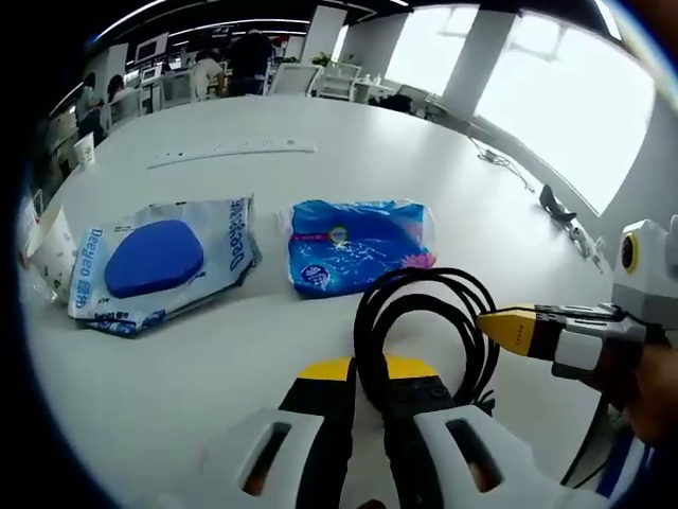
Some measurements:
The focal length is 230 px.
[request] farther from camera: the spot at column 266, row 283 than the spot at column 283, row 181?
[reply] Nope
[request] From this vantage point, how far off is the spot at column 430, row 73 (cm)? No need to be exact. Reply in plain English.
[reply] I'd estimate 225cm.
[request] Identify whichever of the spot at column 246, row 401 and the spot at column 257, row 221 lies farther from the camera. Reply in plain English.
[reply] That's the spot at column 257, row 221.
